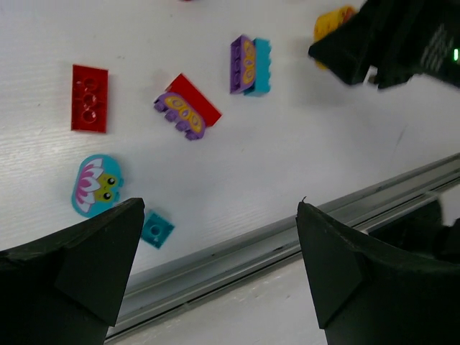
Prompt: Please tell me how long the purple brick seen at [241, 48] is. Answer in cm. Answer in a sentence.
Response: Measured end to end, the purple brick seen at [241, 48] is approximately 6.4 cm.

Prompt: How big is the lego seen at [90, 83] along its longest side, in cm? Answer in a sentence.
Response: Judging from the image, the lego seen at [90, 83] is about 6.1 cm long.

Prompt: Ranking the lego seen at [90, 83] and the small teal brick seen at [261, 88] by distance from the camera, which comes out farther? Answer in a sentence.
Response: In terms of distance to the camera, between the lego seen at [90, 83] and the small teal brick seen at [261, 88] the larger belongs to the small teal brick.

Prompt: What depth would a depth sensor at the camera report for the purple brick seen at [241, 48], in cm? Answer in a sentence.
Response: From the lens, the purple brick seen at [241, 48] is about 32.6 cm away.

